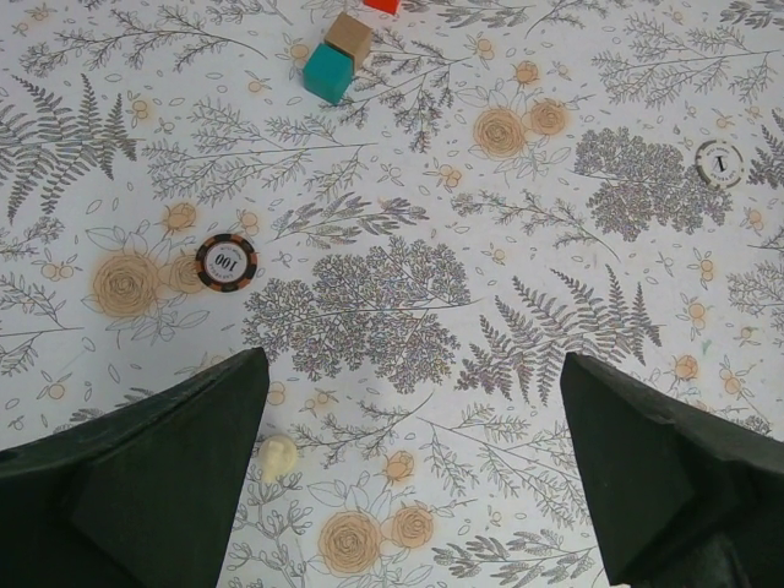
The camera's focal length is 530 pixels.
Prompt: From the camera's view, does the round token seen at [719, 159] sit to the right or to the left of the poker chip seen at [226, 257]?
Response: Right

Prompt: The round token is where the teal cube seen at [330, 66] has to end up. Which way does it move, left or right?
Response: Right

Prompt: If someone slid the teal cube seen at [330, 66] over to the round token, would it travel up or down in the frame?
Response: Down

